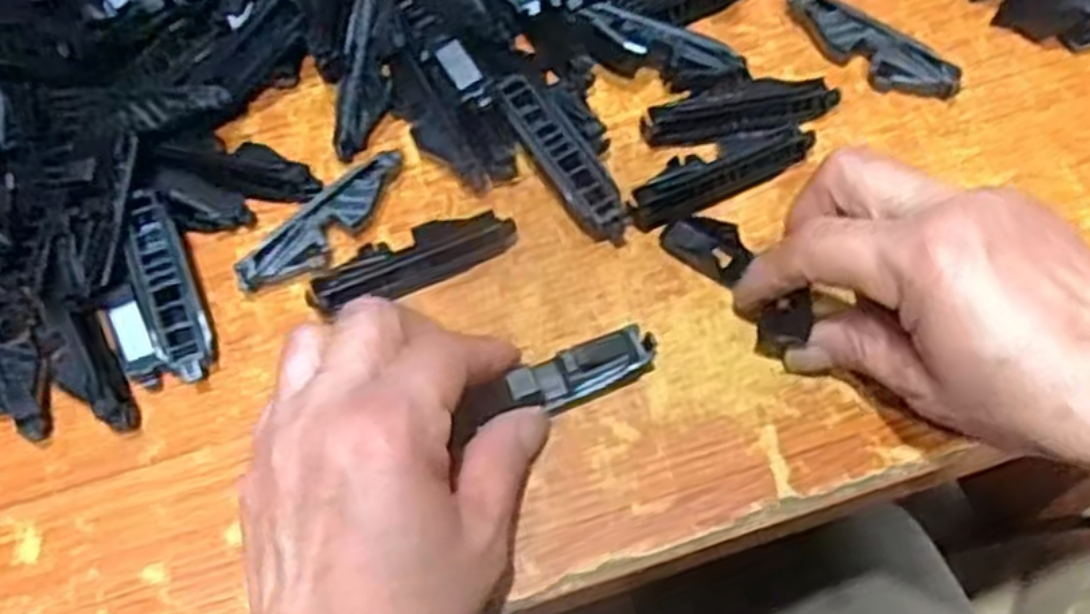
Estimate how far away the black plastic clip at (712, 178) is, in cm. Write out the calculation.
Opposite edges: (629, 208), (815, 135)
Real size ≈ 8.0 cm
Apparent size = √((815 - 629)² + (208 - 135)²) = 200 px
Focal length ≈ 990 px
Distance = focal length × real size / apparent size = 990 × 8.0 / 200 = 39.6 cm
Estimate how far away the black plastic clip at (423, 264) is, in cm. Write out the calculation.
Opposite edges: (306, 300), (515, 222)
Real size ≈ 8.6 cm
Apparent size = √((515 - 306)² + (300 - 222)²) = 223 px
Distance = focal length × real size / apparent size = 990 × 8.6 / 223 = 38.2 cm
